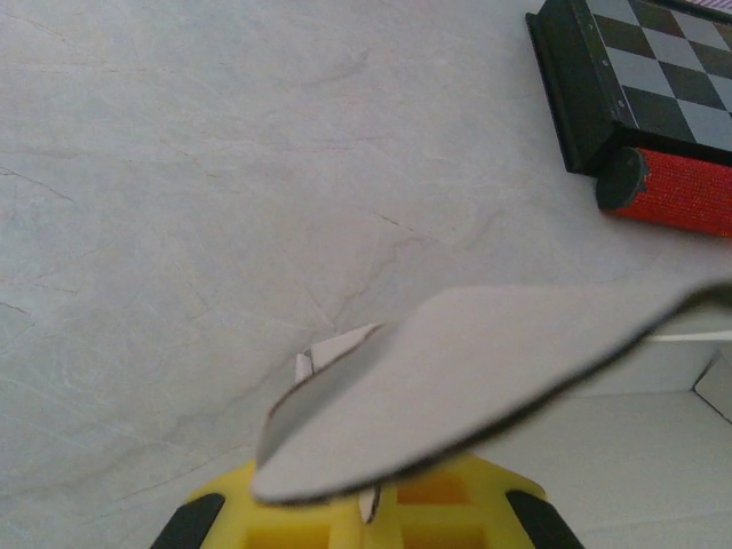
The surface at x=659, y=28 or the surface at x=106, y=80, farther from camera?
the surface at x=659, y=28

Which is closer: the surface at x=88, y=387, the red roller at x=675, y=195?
the surface at x=88, y=387

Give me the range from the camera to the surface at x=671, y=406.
0.223 meters

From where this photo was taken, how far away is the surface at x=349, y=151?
0.249 meters

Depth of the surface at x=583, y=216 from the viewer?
0.268 meters

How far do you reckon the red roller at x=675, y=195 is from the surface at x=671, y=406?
0.116 meters

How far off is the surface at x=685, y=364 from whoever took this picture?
0.223 meters

